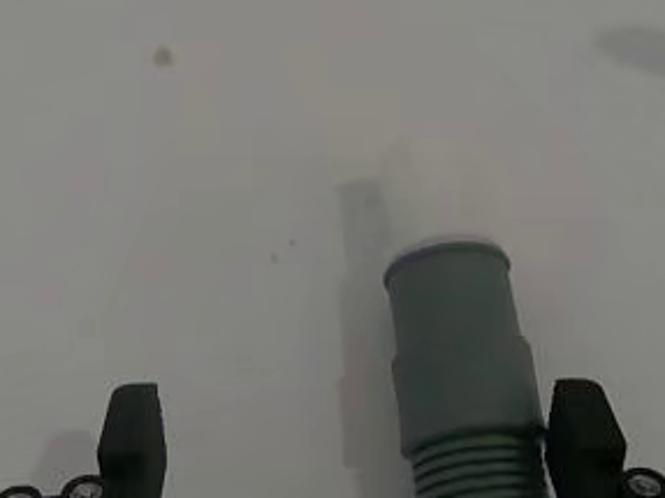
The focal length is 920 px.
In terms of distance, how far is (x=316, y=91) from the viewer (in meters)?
0.24

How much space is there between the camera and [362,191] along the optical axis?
22.1cm

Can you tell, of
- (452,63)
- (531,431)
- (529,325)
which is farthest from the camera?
(452,63)

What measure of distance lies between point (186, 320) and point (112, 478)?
5.9 cm

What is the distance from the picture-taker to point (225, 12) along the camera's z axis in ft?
0.82

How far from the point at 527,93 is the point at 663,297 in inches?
2.48

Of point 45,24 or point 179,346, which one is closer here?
point 179,346

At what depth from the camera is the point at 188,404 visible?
0.20m

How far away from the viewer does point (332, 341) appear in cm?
20.2

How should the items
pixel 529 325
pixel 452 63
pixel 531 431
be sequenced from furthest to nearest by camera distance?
pixel 452 63 > pixel 529 325 > pixel 531 431

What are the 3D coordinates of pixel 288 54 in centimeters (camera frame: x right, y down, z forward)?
(-1.2, -5.1, 24.2)

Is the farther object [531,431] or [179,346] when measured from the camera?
[179,346]

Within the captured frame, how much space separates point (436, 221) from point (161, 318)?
68 millimetres

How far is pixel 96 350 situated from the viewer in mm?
203

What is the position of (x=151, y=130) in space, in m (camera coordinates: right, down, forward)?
(-0.045, -0.029, 0.231)

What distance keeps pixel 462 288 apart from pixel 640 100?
92 mm

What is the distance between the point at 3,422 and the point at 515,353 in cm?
11.0

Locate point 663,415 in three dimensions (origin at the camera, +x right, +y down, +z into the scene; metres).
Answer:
(0.071, 0.036, 0.193)

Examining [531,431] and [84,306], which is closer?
[531,431]

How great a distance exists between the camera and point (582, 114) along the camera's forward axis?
231 mm

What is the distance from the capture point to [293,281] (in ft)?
0.69

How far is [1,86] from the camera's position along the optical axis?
0.24 metres

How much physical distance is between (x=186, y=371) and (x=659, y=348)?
10.4 centimetres
